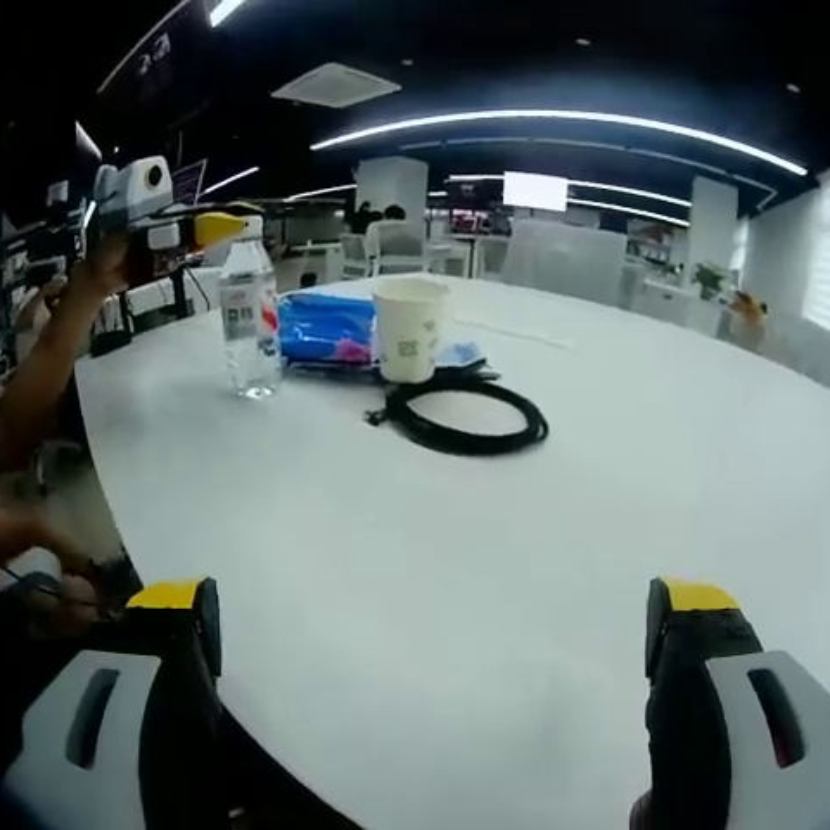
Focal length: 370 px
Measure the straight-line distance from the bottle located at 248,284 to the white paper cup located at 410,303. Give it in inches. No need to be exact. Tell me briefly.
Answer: ~6 inches
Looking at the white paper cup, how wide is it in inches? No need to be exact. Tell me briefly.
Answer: Maybe 2 inches.
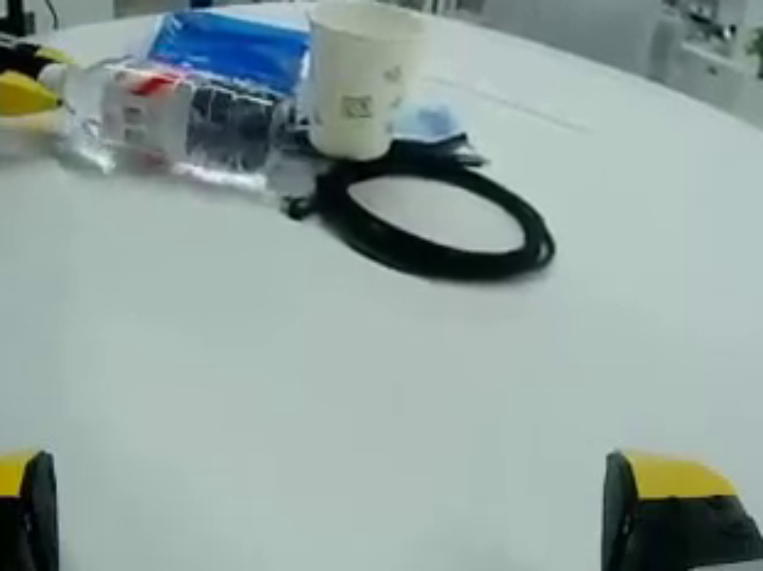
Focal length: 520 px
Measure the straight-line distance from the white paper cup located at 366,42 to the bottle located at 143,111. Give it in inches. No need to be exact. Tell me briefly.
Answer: ~6 inches
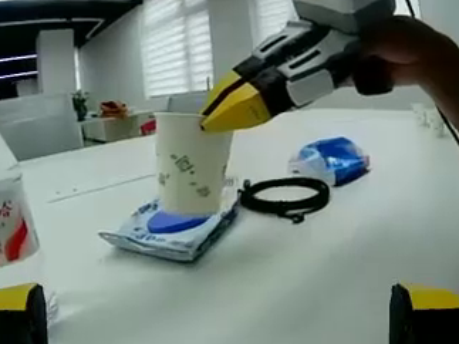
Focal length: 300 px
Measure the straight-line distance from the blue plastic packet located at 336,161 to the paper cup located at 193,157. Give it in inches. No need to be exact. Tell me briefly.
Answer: ~13 inches
